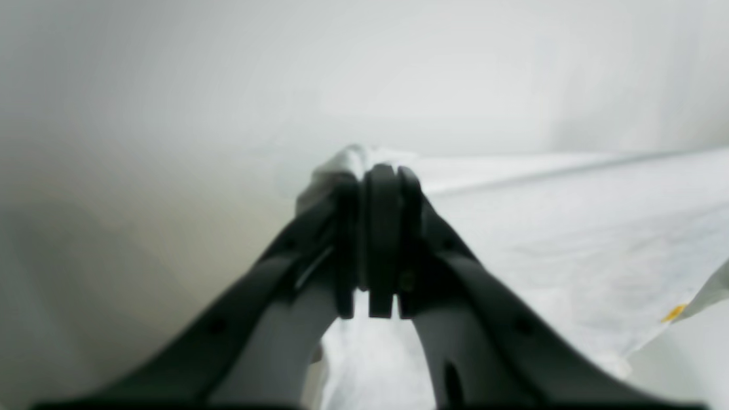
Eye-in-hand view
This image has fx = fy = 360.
Query: Guess how far the point at (x=564, y=107) is from the lens. Measure in m.
Result: 0.463 m.
Query: Quick one: depth of the point at (x=699, y=90)? Measure in m.
Result: 0.481 m.
Query: So how far away from us is the point at (x=222, y=48) in this picture? Measure in m.
Result: 0.380 m.
Query: What is the Euclidean distance between the point at (x=222, y=48) and the point at (x=394, y=238)? Measure in m.
Result: 0.368 m.
Query: As seen in the photo, which lies farther from the camera: the point at (x=90, y=55) or the point at (x=256, y=314)?
Result: The point at (x=90, y=55).
Query: Where along the depth axis is the point at (x=670, y=122), counting from the camera? Measure in m.
Result: 0.499 m.
